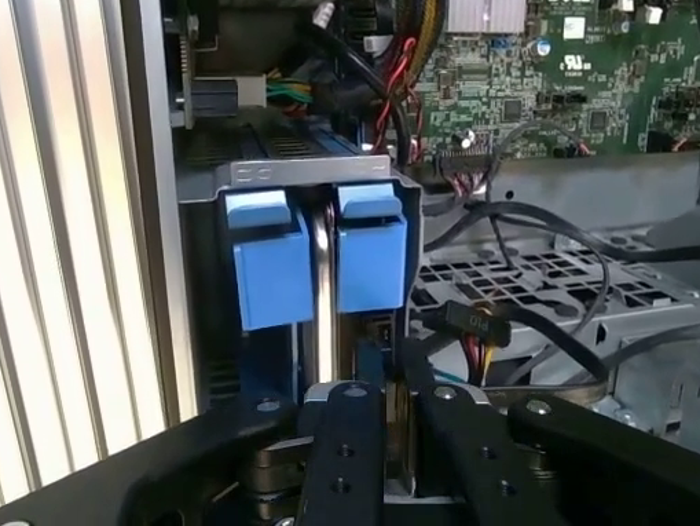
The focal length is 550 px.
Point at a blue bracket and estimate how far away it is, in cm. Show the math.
Position in the image: (370, 222)
Edges: (372, 185), (372, 310)
Size in the image = 310 - 185 = 125 px
Real size: about 3.8 cm
Distance from the camera = focal length * real size / size in the image = 550 * 3.8 / 125 = 16.7 cm
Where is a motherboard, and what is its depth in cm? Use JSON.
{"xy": [625, 70], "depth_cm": 32.1}
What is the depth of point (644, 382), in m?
0.252
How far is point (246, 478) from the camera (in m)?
0.103
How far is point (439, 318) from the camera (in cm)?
17.4
